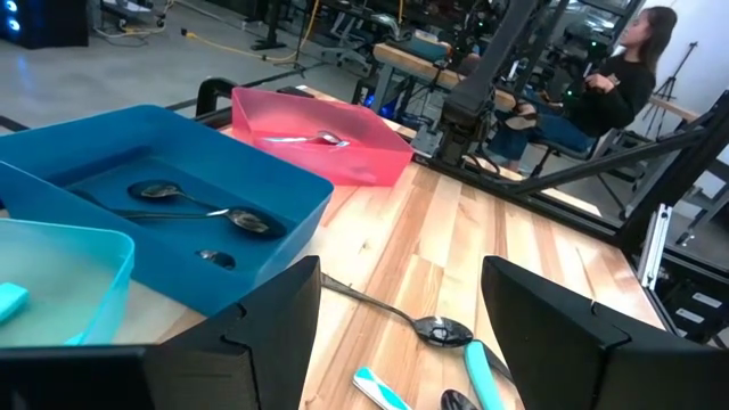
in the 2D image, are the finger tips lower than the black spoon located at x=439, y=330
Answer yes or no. No.
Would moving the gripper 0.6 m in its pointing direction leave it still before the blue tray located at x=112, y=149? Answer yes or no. no
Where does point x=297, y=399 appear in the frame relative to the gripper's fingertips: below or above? Point x=297, y=399 appears below the gripper's fingertips in the frame.
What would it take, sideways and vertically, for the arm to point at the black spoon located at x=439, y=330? Just 0.06 m right and 0.18 m down.
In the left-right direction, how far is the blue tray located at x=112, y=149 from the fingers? That's 0.30 m left.
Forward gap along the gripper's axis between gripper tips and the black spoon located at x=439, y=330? 0.20 m or so.
